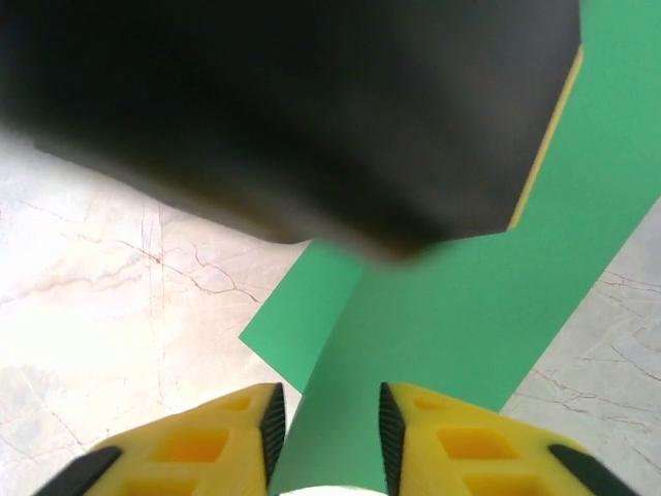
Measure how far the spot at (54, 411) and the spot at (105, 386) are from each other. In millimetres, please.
About 28 mm.

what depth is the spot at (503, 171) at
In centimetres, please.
About 6.4 cm.

